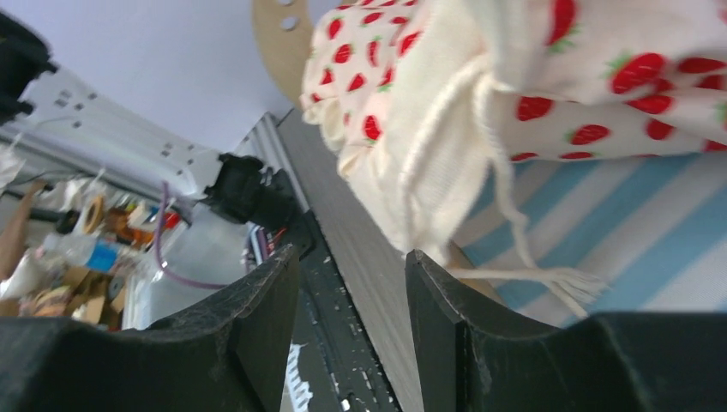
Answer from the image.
- does the gripper need to shift left to line up with the mattress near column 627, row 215
1) No
2) Yes
- 1) No
- How much farther forward along the gripper's pointing direction is the mattress than the fingertips?
1) 13 millimeters
2) 27 millimeters
3) 55 millimeters
- 3) 55 millimeters
